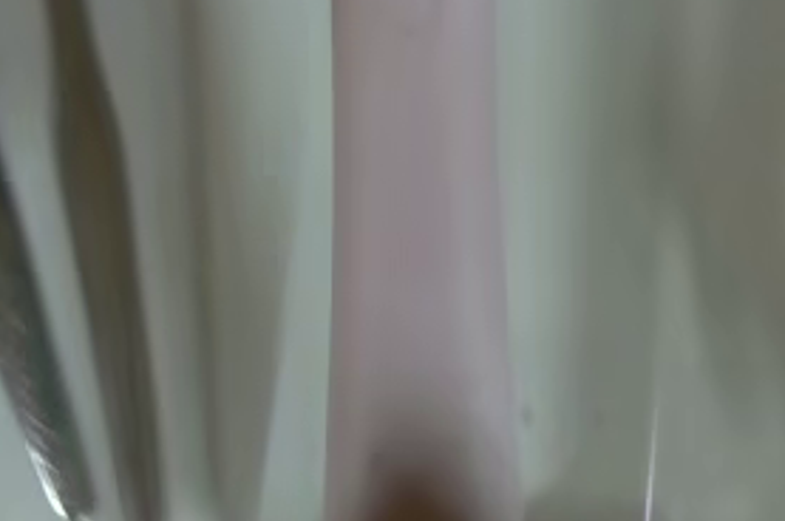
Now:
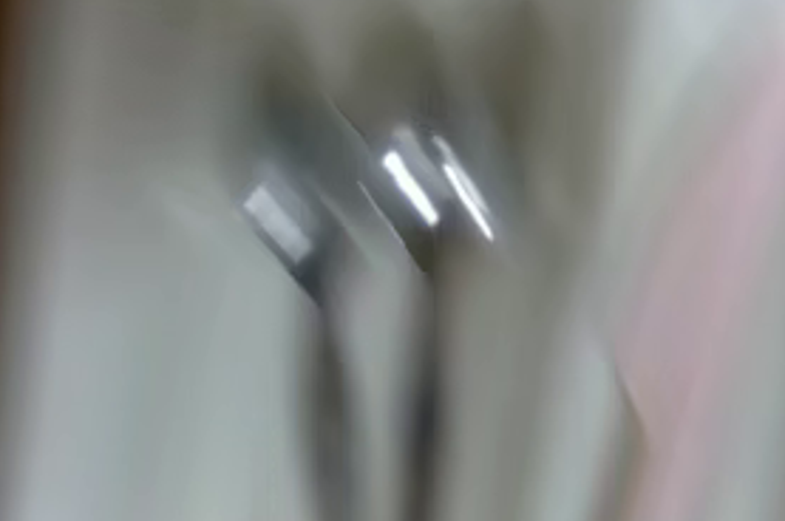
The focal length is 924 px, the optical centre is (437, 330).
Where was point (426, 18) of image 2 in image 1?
out of view
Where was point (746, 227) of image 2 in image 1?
out of view
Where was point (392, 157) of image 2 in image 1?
out of view
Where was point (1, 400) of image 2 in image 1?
out of view
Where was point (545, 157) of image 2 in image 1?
out of view
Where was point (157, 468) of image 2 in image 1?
out of view
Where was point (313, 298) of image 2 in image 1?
out of view
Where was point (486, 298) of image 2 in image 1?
out of view
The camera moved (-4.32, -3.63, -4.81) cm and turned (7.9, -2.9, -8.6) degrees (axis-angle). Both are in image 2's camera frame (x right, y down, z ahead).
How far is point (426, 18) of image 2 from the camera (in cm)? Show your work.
In image 1: out of view, so can't triangulate
Estimated depth ≈ 19.4 cm
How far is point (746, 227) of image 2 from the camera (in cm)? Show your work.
In image 1: out of view, so can't triangulate
Estimated depth ≈ 19.4 cm
